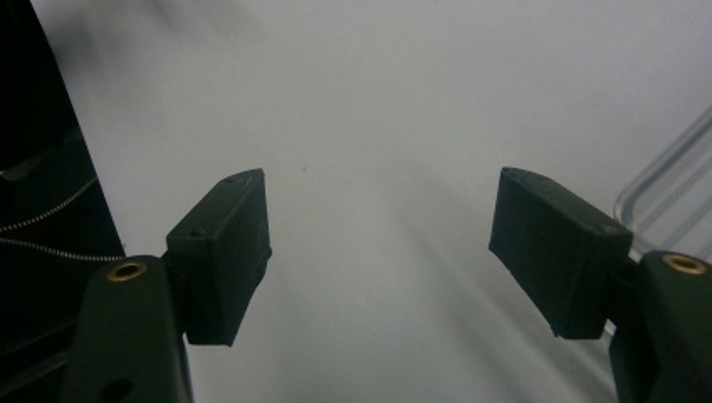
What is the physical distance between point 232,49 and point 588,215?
265 millimetres

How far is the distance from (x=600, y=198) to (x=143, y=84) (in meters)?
0.310

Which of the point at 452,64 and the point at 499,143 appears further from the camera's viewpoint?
the point at 452,64

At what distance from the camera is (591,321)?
0.075 meters

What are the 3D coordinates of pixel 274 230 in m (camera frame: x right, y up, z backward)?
(-0.042, -0.016, -0.192)

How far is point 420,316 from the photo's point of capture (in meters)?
0.154

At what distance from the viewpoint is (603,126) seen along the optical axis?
0.544ft

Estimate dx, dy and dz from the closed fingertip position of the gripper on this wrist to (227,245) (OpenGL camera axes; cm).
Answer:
(-3.5, -0.3, 3.8)

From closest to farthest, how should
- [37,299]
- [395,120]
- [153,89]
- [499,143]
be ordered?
1. [499,143]
2. [395,120]
3. [37,299]
4. [153,89]

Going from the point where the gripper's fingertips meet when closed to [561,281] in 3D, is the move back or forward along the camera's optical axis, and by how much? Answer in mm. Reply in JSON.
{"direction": "back", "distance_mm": 35}

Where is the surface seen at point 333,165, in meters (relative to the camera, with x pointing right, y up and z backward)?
(-0.012, 0.019, -0.199)

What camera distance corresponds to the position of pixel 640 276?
6.6 centimetres

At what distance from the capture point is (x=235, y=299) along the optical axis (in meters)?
0.079

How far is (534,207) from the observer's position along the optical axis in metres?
0.086

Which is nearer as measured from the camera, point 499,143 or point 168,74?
point 499,143

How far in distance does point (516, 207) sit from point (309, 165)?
0.131 metres

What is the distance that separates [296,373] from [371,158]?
0.110 meters

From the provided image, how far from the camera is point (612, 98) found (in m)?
0.171

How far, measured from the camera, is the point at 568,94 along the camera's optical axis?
178mm

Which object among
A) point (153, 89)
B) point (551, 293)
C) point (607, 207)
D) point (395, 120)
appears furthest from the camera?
point (153, 89)

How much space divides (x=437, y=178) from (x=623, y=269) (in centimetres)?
11.1

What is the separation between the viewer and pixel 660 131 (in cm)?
15.8

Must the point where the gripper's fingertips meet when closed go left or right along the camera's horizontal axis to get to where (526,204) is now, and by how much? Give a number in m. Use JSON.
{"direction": "right", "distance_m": 0.033}

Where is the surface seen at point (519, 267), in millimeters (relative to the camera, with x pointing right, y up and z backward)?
(42, -17, -94)

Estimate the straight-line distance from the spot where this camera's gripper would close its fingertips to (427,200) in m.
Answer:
0.068

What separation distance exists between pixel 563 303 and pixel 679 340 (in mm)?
26

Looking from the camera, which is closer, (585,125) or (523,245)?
(523,245)
